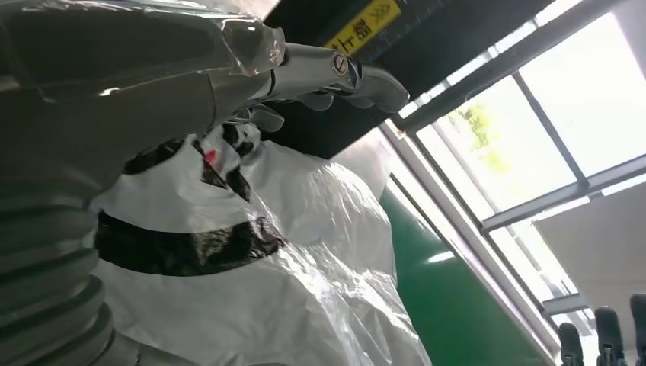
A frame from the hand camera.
How far away does pixel (293, 107) sit from the point where this was shot? (Unit: cm) A rough figure will do. Write numbers in words.
=> Thirty-five centimetres.
